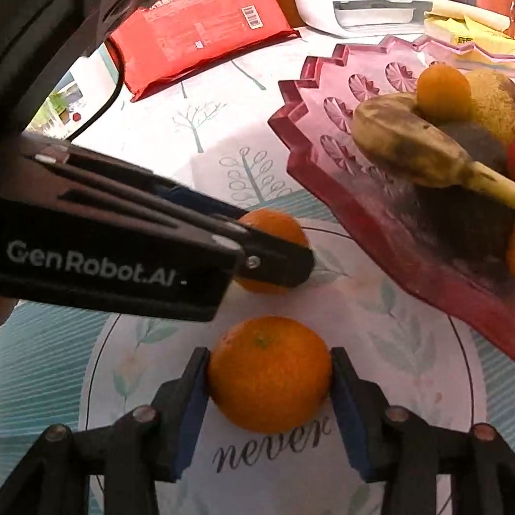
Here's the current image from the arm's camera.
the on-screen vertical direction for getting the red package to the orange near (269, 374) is down
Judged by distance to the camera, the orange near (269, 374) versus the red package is closer.
